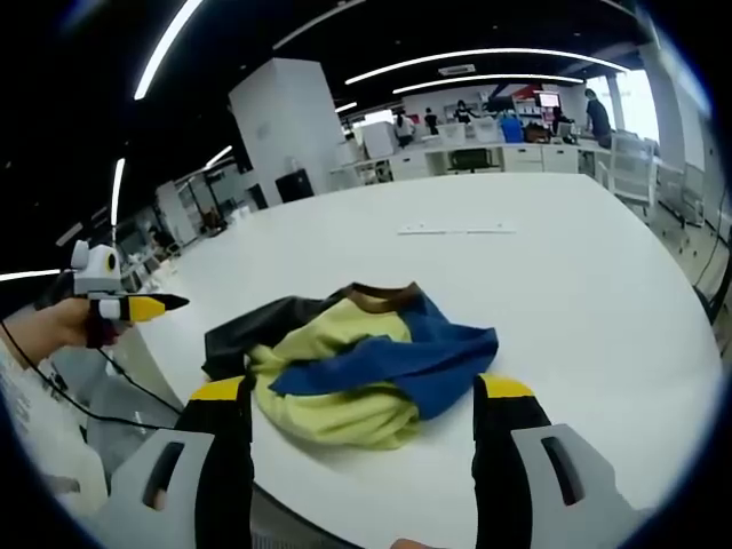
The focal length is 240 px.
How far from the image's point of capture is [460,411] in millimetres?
201

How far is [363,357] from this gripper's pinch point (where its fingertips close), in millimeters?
115

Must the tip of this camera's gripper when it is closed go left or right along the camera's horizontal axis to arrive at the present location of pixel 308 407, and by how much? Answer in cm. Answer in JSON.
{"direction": "left", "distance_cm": 6.5}

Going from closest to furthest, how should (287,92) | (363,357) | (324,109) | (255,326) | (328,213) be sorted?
(363,357), (255,326), (328,213), (287,92), (324,109)

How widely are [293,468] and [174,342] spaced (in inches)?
19.27

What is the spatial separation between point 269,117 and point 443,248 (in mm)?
3221

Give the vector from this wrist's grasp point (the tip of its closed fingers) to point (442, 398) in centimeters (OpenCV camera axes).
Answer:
(5.9, 5.3, 5.7)

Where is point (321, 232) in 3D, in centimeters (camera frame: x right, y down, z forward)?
(-12.8, -13.7, 76.7)

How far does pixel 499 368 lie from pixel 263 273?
599mm

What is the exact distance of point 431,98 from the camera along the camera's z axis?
561.4 centimetres

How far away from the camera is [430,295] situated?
36.7 centimetres

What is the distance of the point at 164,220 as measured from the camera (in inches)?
210.76

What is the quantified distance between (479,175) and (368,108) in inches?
274.92

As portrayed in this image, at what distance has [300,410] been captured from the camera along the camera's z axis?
210 millimetres

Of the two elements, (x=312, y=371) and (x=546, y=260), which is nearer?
(x=312, y=371)

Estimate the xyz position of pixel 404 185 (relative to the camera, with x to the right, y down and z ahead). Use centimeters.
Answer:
(18.7, -39.3, 100.6)

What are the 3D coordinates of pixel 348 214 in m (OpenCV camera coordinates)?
(-0.049, -0.221, 0.862)

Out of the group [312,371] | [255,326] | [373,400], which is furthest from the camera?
[255,326]

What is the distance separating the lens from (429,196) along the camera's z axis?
787mm

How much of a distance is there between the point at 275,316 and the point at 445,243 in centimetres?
36.4

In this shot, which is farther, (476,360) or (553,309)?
(553,309)

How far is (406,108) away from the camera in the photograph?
6.067 m

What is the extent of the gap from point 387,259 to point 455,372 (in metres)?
0.327

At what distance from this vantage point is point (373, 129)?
2.222 m

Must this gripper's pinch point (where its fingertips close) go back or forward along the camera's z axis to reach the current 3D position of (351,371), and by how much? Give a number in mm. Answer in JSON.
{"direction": "forward", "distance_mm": 104}

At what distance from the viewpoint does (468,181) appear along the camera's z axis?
0.843m

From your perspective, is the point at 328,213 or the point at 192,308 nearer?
the point at 192,308
